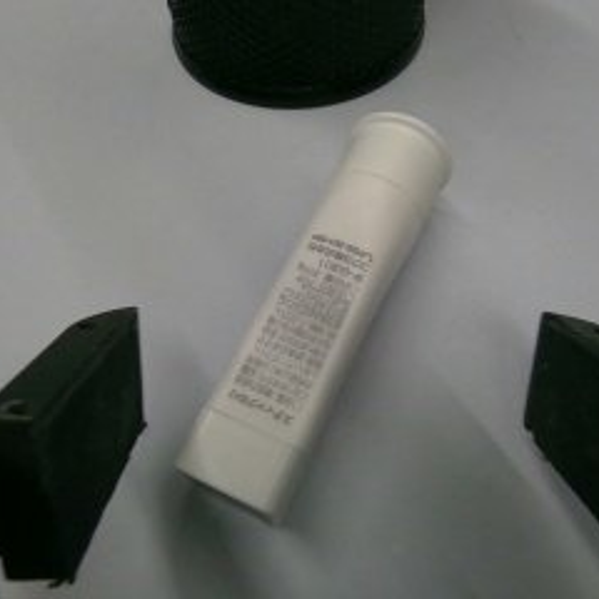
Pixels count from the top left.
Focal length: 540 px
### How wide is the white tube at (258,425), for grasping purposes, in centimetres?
approx. 1.9 cm

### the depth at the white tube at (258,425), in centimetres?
approx. 9.4 cm

